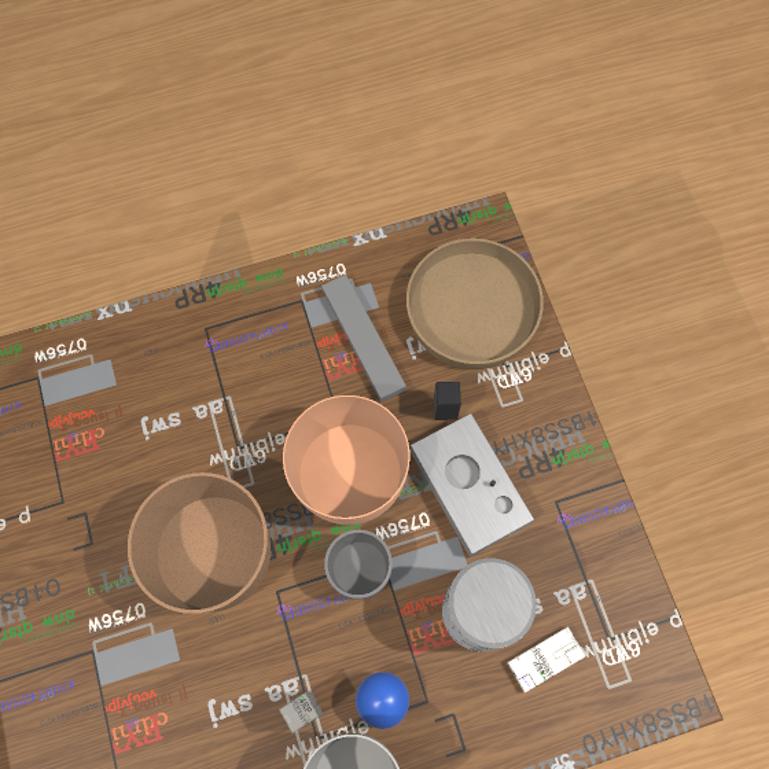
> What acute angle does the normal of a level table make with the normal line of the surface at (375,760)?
Approximately 0 deg.
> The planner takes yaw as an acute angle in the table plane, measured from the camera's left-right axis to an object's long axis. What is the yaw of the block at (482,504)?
Approximately 62 deg.
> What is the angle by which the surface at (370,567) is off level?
Approximately 0 deg.
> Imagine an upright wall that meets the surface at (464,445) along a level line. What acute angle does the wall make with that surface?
Approximately 90 deg.
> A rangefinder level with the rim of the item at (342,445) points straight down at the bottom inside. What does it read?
Approximately 0.073 m.
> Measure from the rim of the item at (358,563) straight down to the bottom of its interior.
Approximately 0.040 m.
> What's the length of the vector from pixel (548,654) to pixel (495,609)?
Approximately 0.121 m.
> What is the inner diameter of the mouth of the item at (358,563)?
Approximately 0.057 m.
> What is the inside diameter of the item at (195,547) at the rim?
Approximately 0.120 m.
